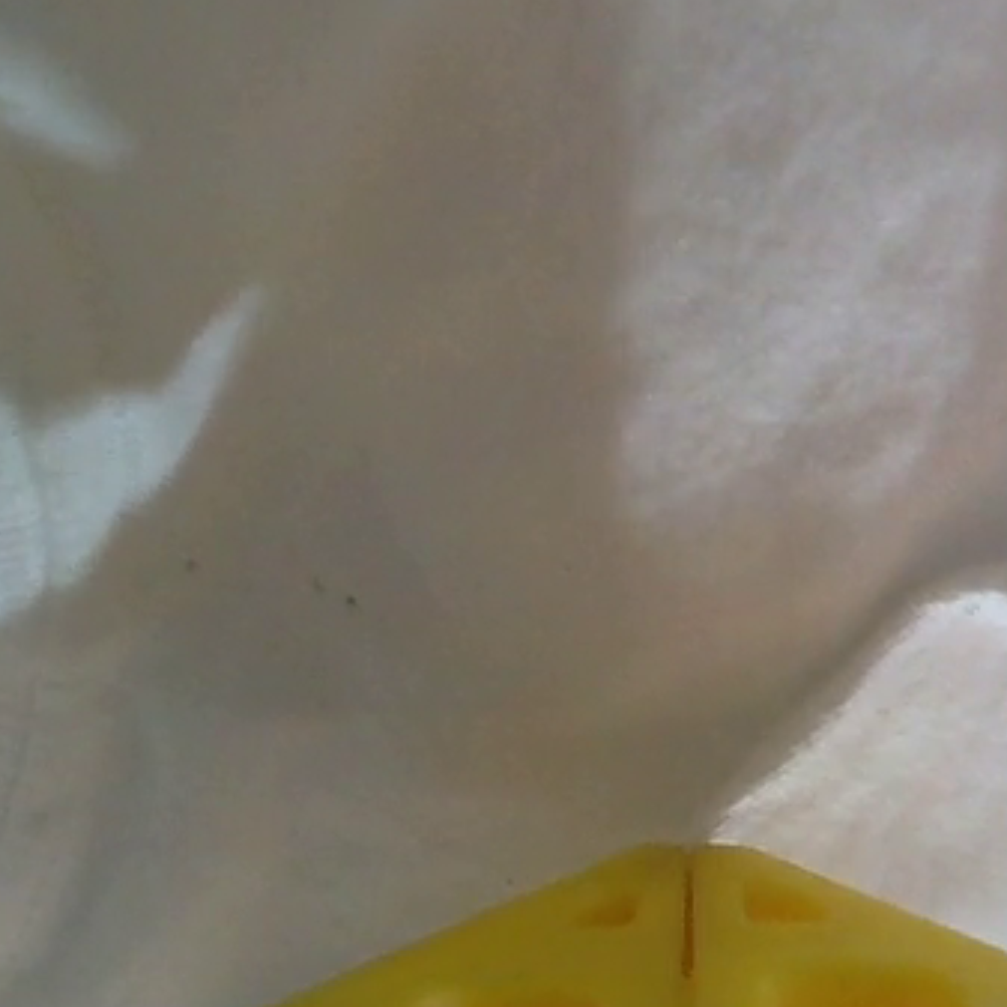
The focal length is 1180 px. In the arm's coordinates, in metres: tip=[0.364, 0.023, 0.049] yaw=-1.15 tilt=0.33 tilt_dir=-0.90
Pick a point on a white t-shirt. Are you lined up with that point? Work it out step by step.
White t-shirt: pixel (850, 294)
Spot straight below the gripper: (605, 728)
Offset right in the picture ≈ 0.023 m
Offset up in the picture ≈ 0.043 m
Picture right, in the arm's axes = (cos(yaw), sin(yaw)) = (cos(-1.15), sin(-1.15)) = (0.408, -0.913)
Picture up, in the arm's axes = (-sin(yaw), cos(yaw)) = (0.913, 0.408)
Move = offset right * picture right + offset up * picture up = 0.023 * (0.408, -0.913) + 0.043 * (0.913, 0.408) = (0.049, -0.003) m
Target = tip + move = (0.364, 0.023) + (0.049, -0.003) = (0.413, 0.020) m
Length of the move = sqrt(0.049^2 + (-0.003)^2) = 0.049 m
Lined up (within 0.02 m)? 0.049 >= 0.02, so no
